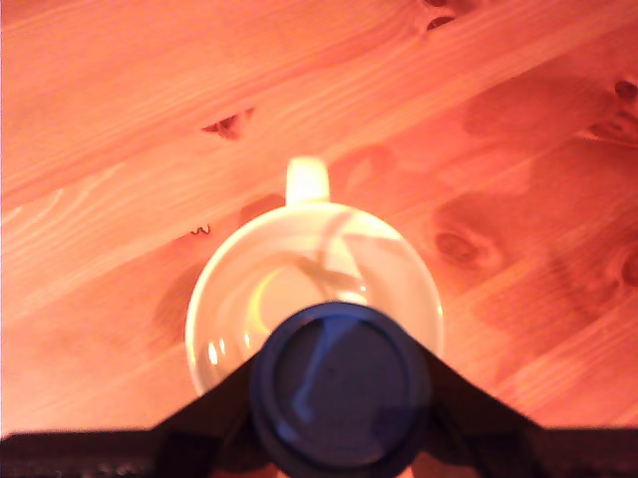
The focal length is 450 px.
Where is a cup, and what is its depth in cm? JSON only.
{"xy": [313, 251], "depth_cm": 18.6}
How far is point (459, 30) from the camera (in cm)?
27.3
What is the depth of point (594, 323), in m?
0.243
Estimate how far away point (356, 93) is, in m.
0.256
